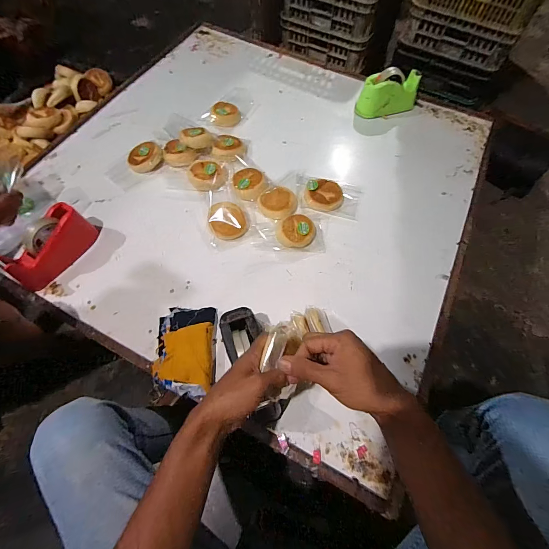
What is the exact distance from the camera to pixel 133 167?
87.3cm

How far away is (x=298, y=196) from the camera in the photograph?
0.823m

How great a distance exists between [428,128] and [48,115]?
4.183 feet

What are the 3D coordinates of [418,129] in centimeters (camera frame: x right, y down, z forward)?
(47.3, -47.7, 100.3)

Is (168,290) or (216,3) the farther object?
(216,3)

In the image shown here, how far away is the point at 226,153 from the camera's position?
2.901 feet

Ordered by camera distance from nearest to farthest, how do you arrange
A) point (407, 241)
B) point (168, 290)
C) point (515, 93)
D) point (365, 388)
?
point (365, 388) < point (168, 290) < point (407, 241) < point (515, 93)

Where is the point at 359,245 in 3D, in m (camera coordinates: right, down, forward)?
(0.219, -0.075, 0.784)

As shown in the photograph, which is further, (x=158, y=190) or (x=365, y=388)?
(x=158, y=190)

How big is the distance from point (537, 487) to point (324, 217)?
61.9 centimetres

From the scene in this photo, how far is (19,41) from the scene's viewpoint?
3.952ft

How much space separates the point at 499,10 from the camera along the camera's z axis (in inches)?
40.79

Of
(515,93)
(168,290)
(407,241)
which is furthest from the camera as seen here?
(515,93)

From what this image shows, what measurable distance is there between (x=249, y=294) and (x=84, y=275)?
0.410m

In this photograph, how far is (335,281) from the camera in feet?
2.401

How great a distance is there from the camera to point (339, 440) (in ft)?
1.895

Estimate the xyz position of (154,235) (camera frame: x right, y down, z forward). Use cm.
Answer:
(-31.0, -10.0, 78.8)

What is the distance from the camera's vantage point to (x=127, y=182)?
86.8cm

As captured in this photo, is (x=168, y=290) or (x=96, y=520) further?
(x=168, y=290)

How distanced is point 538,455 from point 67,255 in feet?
3.100

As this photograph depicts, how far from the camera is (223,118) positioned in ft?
3.125

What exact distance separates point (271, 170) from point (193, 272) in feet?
1.247

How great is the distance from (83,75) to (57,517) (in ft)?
4.496
